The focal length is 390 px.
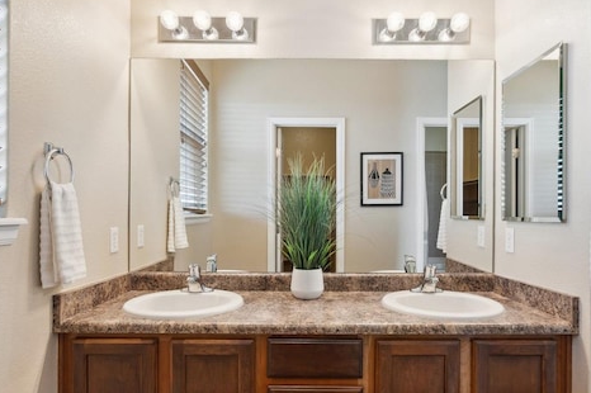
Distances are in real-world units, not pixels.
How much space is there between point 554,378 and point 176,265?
5.70ft

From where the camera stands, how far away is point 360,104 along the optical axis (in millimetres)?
2079

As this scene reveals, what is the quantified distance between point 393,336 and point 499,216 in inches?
35.7

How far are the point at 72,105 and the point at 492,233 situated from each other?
1.95 metres

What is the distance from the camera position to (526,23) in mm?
1754

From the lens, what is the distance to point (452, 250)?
80.6 inches

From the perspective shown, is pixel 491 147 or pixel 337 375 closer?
pixel 337 375

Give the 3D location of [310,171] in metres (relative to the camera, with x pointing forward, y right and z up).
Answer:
(1.99, 0.08, 0.12)

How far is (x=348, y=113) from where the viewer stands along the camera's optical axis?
2.07m

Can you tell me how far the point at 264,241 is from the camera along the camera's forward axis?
2031mm

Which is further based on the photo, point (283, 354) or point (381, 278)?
point (381, 278)

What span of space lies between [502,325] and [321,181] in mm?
1003

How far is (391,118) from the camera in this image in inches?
81.9

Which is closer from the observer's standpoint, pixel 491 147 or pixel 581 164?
pixel 581 164

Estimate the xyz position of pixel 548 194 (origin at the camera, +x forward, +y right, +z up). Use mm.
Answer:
(1532, 1002, 6)

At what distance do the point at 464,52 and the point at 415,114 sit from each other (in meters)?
0.40

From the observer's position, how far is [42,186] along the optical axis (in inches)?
55.0

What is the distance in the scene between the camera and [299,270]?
1804 mm

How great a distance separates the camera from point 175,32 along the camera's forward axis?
6.85 ft

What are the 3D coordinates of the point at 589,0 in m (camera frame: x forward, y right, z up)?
(1.37, 1.02, 0.68)

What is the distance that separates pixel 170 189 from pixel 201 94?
53 cm
